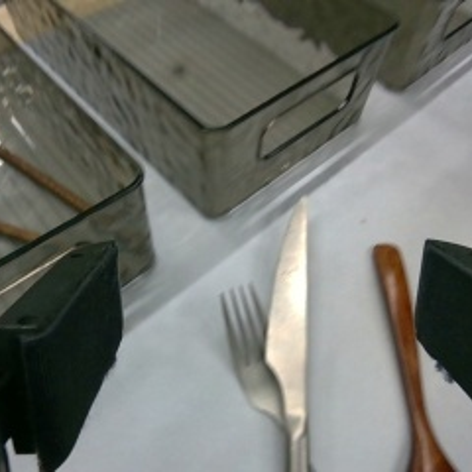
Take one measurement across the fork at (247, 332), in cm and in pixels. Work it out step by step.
Actual size ≈ 6.7 cm
Edges: (238, 287), (264, 412)
Size in pixels = √((264 − 238)² + (412 − 287)²) = 128 px
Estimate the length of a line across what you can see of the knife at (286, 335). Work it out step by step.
Actual size ≈ 1.9 cm
Edges: (268, 335), (305, 335)
Size in pixels = 305 − 268 = 37 px
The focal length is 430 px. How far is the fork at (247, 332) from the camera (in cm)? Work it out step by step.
Depth = focal length × actual size ÷ size in pixels = 430 × 6.7 ÷ 128 = 22.5 cm
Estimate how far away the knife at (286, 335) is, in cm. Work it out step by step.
Depth = focal length × actual size ÷ size in pixels = 430 × 1.9 ÷ 37 = 22.1 cm
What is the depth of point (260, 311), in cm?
23.5
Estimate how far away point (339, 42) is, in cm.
29.8
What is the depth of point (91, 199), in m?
0.266
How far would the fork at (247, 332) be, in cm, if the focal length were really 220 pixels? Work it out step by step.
Depth = focal length × actual size ÷ size in pixels = 220 × 6.7 ÷ 128 = 11.5 cm
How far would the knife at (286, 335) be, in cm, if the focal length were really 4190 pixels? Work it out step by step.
Depth = focal length × actual size ÷ size in pixels = 4190 × 1.9 ÷ 37 = 215.2 cm
